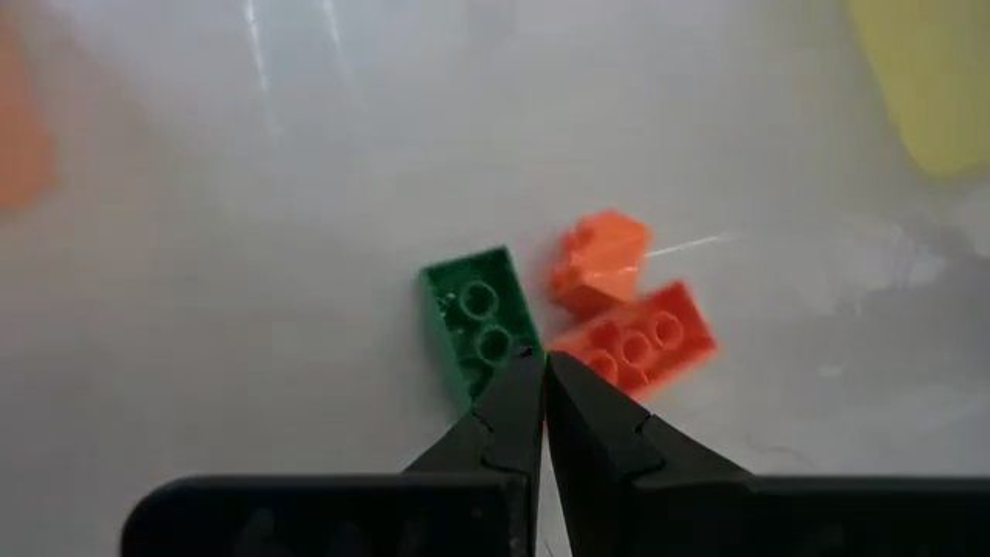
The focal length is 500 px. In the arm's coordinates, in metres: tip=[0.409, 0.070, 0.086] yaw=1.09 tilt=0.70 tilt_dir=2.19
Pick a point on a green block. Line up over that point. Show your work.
Green block: at (481, 316)
Spot straight below the gripper: (454, 390)
Gap right in the image: about 0.006 m
Gap up in the image: about 0.025 m
Image right, in the arm's axes = (cos(yaw), sin(yaw)) = (cos(1.09), sin(1.09)) = (0.462, 0.887)
Image up, in the arm's axes = (-sin(yaw), cos(yaw)) = (-0.887, 0.462)
Move = gap right * image right + gap up * image up = 0.006 * (0.462, 0.887) + 0.025 * (-0.887, 0.462) = (-0.019, 0.017) m
Target = tip + move = (0.409, 0.070) + (-0.019, 0.017) = (0.390, 0.087) m
Length of the move = sqrt((-0.019)^2 + 0.017^2) = 0.025 m
Lined up already (within 0.02 m)? 0.025 >= 0.02, so no
